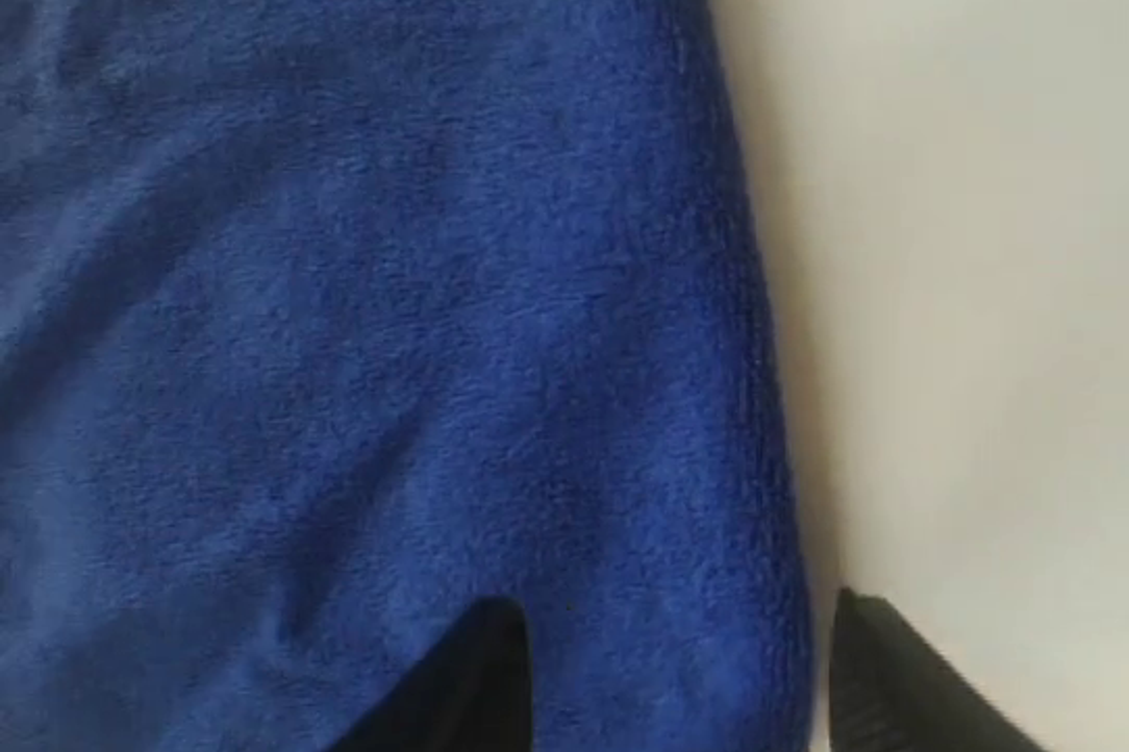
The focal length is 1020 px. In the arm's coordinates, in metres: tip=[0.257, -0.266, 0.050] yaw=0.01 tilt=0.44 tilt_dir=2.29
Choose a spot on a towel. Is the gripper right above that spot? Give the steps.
Towel: pixel (386, 334)
Going straight down, the gripper lands at: (727, 620)
Error right in the picture ≈ -0.056 m
Error up in the picture ≈ 0.041 m
Picture right, in the arm's axes = (cos(yaw), sin(yaw)) = (cos(0.01), sin(0.01)) = (1.000, 0.010)
Picture up, in the arm's axes = (-sin(yaw), cos(yaw)) = (-0.010, 1.000)
Move = error right * picture right + error up * picture up = -0.056 * (1.000, 0.010) + 0.041 * (-0.010, 1.000) = (-0.056, 0.040) m
New position = tip + move = (0.257, -0.266) + (-0.056, 0.040) = (0.201, -0.226) m
Length of the move = sqrt((-0.056)^2 + 0.040^2) = 0.069 m
Lined up (within 0.02 m)? 0.069 >= 0.02, so no
